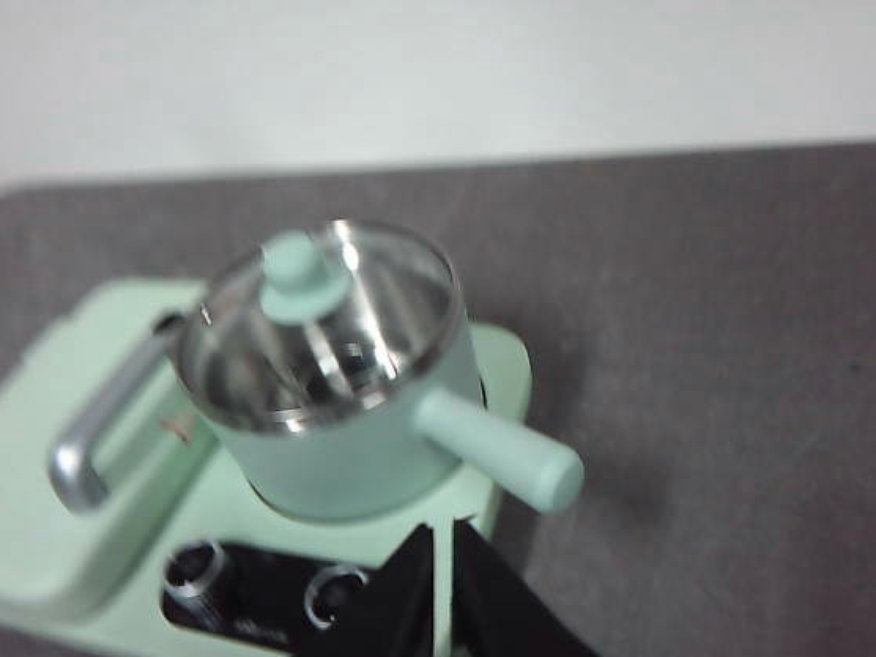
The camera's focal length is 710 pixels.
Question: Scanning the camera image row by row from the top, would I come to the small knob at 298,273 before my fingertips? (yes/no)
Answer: Yes.

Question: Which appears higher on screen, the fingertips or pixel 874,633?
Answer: The fingertips.

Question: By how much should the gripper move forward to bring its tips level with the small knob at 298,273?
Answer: About 9.5in.

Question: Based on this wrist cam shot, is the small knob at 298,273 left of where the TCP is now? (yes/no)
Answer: Yes.

